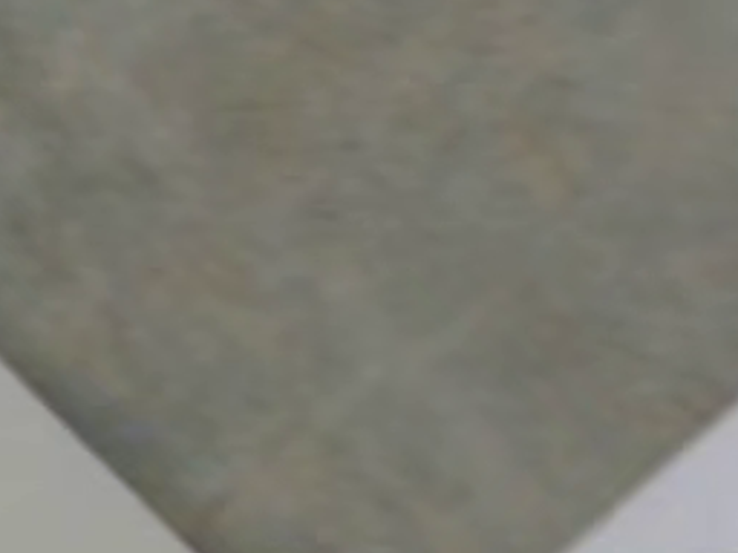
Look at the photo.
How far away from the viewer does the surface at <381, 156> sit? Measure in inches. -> 21.4in
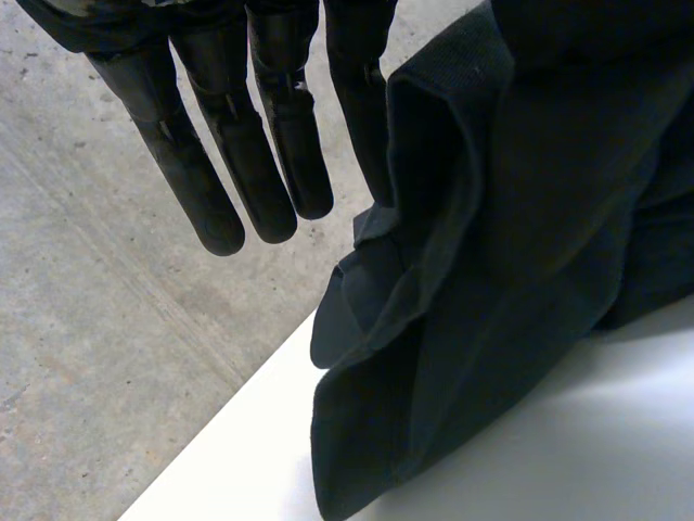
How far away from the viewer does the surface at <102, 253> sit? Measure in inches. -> 17.4in
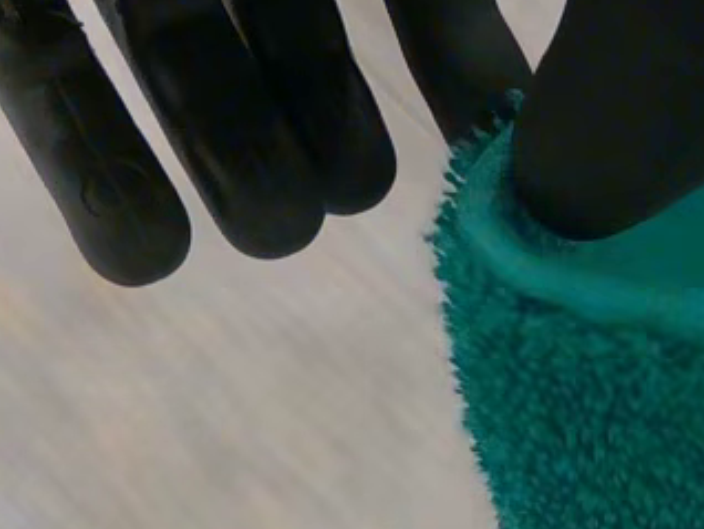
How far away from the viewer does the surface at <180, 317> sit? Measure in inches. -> 23.1in
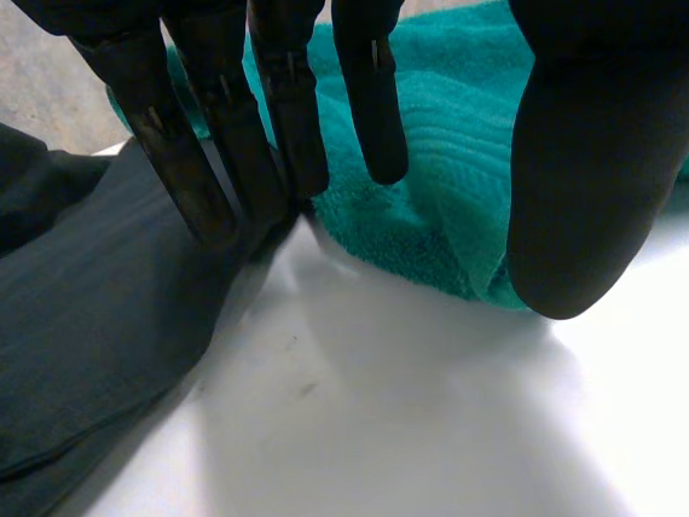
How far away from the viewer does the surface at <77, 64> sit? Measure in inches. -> 23.7in
